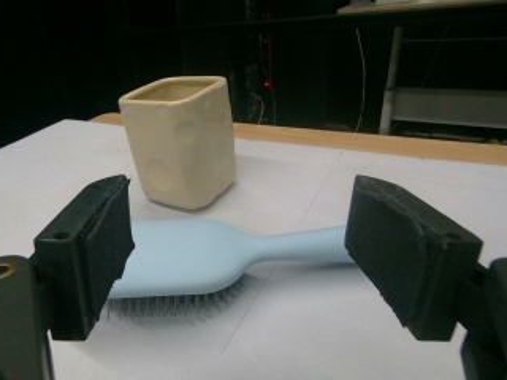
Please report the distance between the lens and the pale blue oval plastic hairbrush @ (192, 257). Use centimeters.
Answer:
About 21.3 cm.
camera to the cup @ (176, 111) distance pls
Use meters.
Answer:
Around 0.270 m.
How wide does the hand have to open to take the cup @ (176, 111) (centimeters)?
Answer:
That'd be about 9.1 cm.
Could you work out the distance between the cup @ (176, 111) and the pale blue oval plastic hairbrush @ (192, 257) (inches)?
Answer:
Somewhere around 4.7 in.
